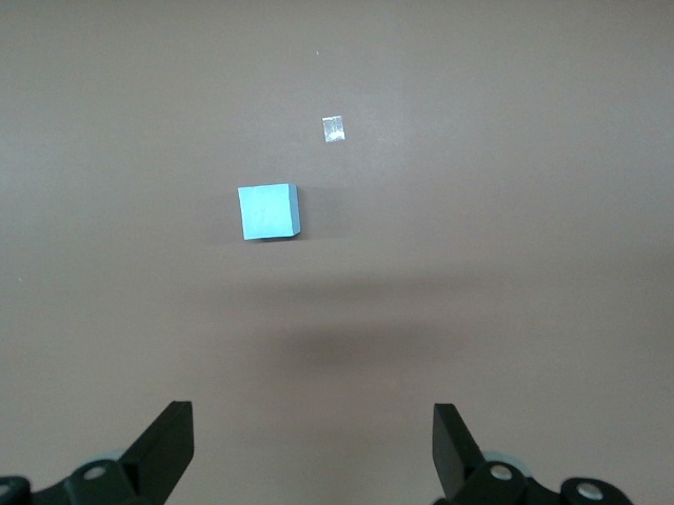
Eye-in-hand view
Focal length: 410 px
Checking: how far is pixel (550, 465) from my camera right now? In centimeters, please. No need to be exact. About 57 centimeters from the camera.
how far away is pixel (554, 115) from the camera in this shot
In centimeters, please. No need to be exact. It's about 49 centimeters away.
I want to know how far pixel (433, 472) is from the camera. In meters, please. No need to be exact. 0.58 meters or so.
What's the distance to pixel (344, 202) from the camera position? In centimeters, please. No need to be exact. 52 centimeters from the camera.
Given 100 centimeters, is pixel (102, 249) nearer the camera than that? yes
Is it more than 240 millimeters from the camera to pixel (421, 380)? yes
